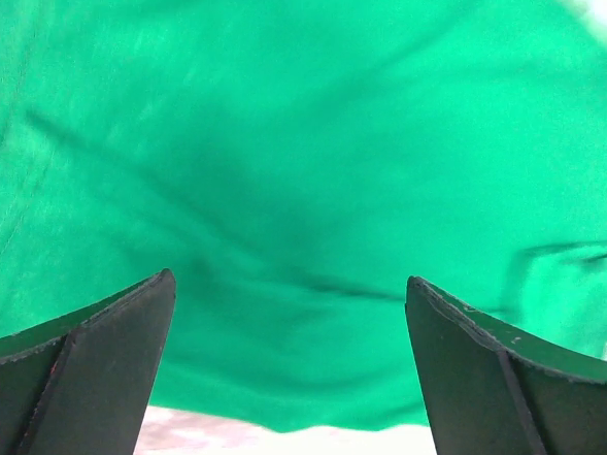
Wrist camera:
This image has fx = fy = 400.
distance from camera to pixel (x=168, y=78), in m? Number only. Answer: 0.188
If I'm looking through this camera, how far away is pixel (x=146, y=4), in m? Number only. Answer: 0.176
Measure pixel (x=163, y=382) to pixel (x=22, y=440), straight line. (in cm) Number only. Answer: 17.6
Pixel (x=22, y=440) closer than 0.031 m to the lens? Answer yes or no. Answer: No.
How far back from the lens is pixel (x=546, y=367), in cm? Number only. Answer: 6.7
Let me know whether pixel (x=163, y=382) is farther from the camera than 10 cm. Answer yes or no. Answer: Yes.
